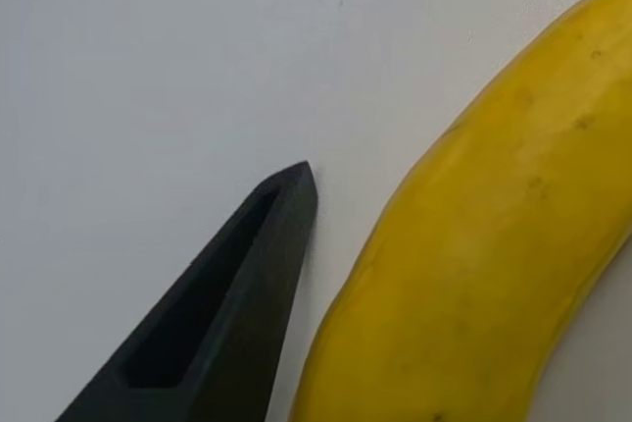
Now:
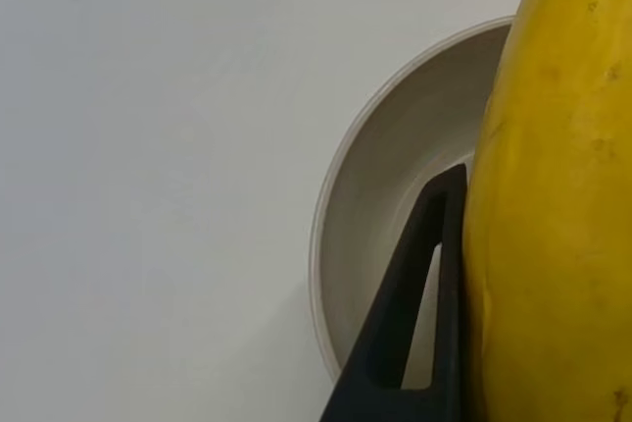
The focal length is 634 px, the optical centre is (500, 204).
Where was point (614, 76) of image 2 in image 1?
moved
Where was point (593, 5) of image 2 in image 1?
moved
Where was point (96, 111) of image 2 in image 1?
out of view
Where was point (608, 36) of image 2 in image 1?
moved
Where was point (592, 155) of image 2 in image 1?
moved
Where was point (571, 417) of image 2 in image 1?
moved
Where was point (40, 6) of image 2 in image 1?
out of view
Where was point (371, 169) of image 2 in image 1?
out of view
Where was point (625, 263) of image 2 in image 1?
moved
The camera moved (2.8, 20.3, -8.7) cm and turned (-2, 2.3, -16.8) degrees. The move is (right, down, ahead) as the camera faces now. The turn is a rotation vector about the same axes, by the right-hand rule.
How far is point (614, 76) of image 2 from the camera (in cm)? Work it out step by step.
Same point in image 1: it moved, so can't triangulate
Depth by eye ≈ 8.1 cm
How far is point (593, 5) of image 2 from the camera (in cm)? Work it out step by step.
Same point in image 1: it moved, so can't triangulate
Depth by eye ≈ 8.2 cm
